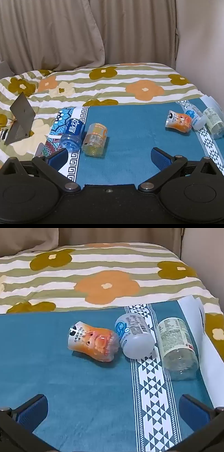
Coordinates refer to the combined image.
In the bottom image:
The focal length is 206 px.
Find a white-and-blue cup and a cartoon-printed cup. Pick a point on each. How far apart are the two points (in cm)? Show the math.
White-and-blue cup: pixel (134, 335), depth ≈ 36.0 cm
Cartoon-printed cup: pixel (93, 341), depth ≈ 36.0 cm
Offset across the image ≈ 7.3 cm
Depth offset = 36.0 - 36.0 = 0.0 cm
Distance = √(offset across the image² + depth offset²) = √(7.3² + 0.0²) = 7.3 cm
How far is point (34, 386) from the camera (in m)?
0.359
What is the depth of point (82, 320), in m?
0.482
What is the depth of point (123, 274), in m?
0.988
